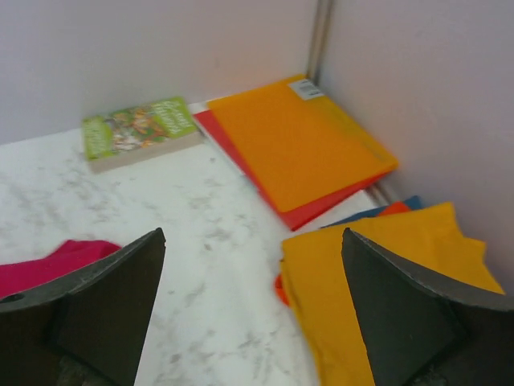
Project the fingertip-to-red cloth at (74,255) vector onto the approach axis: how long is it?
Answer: 5.2 inches.
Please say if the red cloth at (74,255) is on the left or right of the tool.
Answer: Left.
